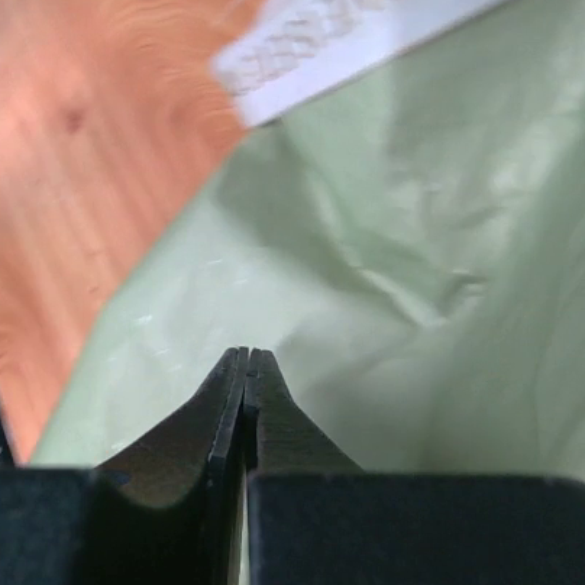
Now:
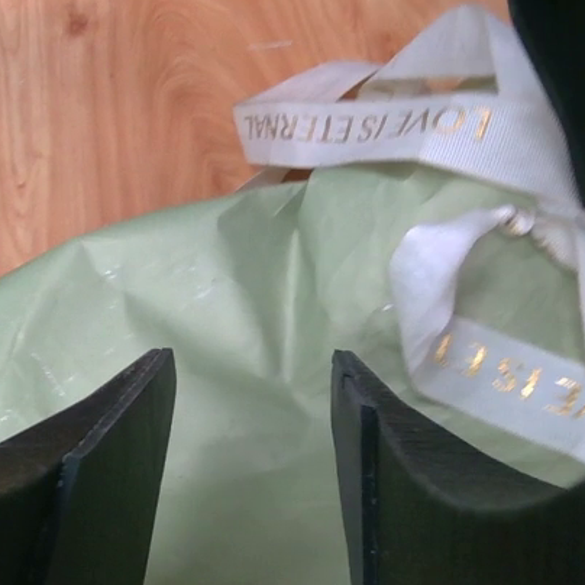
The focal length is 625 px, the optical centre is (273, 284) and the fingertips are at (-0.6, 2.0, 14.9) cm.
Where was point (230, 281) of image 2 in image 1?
[261, 249]
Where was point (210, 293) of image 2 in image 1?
[248, 274]
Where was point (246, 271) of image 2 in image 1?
[272, 230]
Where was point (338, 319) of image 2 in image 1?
[392, 234]
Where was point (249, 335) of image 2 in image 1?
[312, 292]
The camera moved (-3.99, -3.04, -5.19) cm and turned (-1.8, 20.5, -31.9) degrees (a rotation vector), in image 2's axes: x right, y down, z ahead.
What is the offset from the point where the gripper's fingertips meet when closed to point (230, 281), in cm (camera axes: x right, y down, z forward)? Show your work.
In image 1: (261, 249)
Lens distortion: small
With the camera's turn undone = (261, 249) rotated by (1.8, -20.5, 31.9) degrees = (66, 162)
Disparity in x = 66 - 230 = -164 px
Pixels from centre = 66 - 273 = -207 px
Depth = (focal length * move right - pixels from centre * move ahead) / disparity = (625 * (-3.99) - (-207) * (-5.19)) / (-164) = (-2493.75 - 1074.33) / (-164) = -3568.08 / (-164) = 21.8 cm
Right of the camera = (x - centre x) * depth / focal length = (230 - 273) * 21.8 / 625 = -1.5 cm
Down from the camera = (y - centre y) * depth / focal length = (281 - 284) * 21.8 / 625 = -0.1 cm
From the fingertips = (right, down, depth) - fingertips = (-1.5, -0.1, 21.8) - (-0.6, 2.0, 14.9) = (-0.9, -2.1, 6.9) cm
Is that point where the fingertips would close? no
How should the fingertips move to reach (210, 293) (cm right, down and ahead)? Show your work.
In image 1: (248, 274)
Lens distortion: small
With the camera's turn undone = (248, 274) rotated by (1.8, -20.5, 31.9) degrees = (39, 176)
Disparity in x = 39 - 210 = -171 px
Pixels from centre = 39 - 273 = -234 px
Depth = (focal length * move right - pixels from centre * move ahead) / disparity = (625 * (-3.99) - (-234) * (-5.19)) / (-171) = (-2493.75 - 1214.46) / (-171) = -3708.21 / (-171) = 21.7 cm
Right of the camera = (x - centre x) * depth / focal length = (210 - 273) * 21.7 / 625 = -2.2 cm
Down from the camera = (y - centre y) * depth / focal length = (293 - 284) * 21.7 / 625 = 0.3 cm
From the fingertips = (right, down, depth) - fingertips = (-2.2, 0.3, 21.7) - (-0.6, 2.0, 14.9) = (-1.6, -1.7, 6.8) cm
Is that point where the fingertips would close? no
